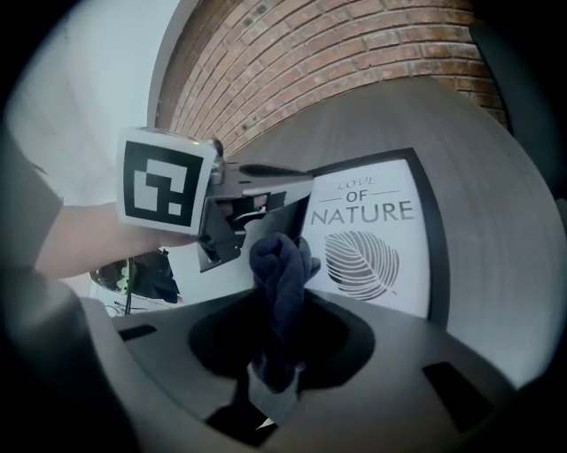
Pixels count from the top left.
For this image, is point (283, 264) less than 13 centimetres away from the camera? Return JSON.
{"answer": true}

So how far away from us is point (321, 151) in this picture? In cm, please. Return JSON.
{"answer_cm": 23.7}

Can you tell me which is farther away, point (252, 156) or the bunched dark blue cloth located at (282, 261)? Return JSON.
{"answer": "point (252, 156)"}

Camera distance of the printed leaf located at (362, 264)? In cm, please. Return JSON.
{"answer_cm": 10.4}

What's the depth of point (205, 214) in this frame? In cm, please. Return JSON.
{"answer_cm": 8.8}

What depth would a depth sensor at the camera report for point (356, 267)? In cm, please. Return JSON.
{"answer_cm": 10.6}

